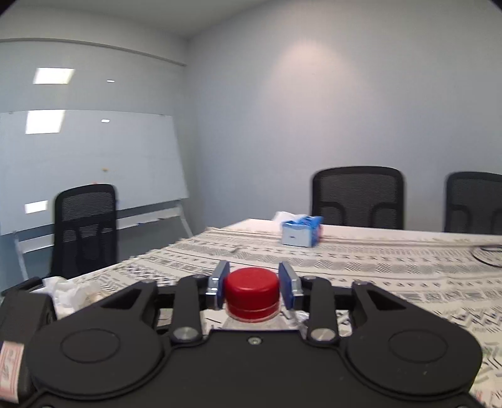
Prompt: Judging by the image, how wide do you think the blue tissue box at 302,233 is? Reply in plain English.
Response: Measured across, the blue tissue box at 302,233 comes to 91 mm.

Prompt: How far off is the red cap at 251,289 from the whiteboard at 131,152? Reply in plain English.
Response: The Euclidean distance from the whiteboard at 131,152 to the red cap at 251,289 measures 2120 mm.

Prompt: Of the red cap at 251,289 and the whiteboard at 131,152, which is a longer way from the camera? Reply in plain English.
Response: Measured from the camera, the farther of the red cap at 251,289 and the whiteboard at 131,152 is the whiteboard.

